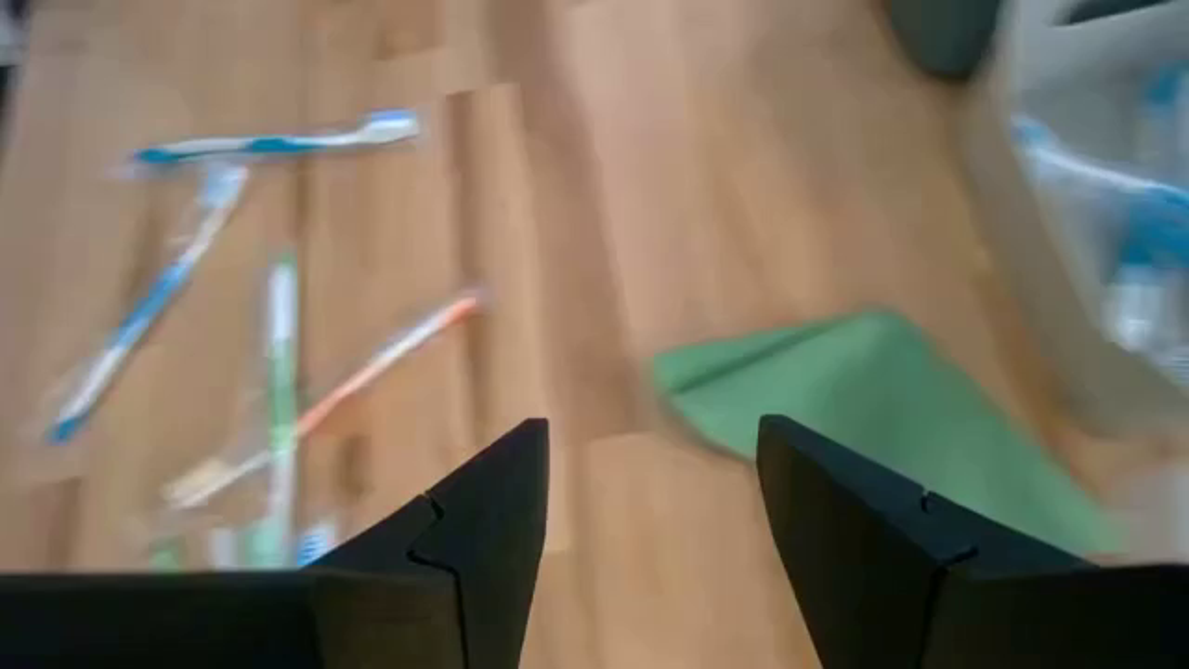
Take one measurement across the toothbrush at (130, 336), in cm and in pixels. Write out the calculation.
Real size ≈ 18.3 cm
Edge pixels: (68, 439), (234, 166)
Size in pixels = sqrt((234 - 68)^2 + (439 - 166)^2) = 320 px
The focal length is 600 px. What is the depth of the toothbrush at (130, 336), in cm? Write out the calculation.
Distance from the camera = focal length * real size / size in pixels = 600 * 18.3 / 320 = 34.3 cm
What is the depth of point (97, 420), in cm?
33.2
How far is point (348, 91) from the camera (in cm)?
38.6
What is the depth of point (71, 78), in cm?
42.0
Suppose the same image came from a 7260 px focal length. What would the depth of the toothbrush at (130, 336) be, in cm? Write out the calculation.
Distance from the camera = focal length * real size / size in pixels = 7260 * 18.3 / 320 = 415.2 cm
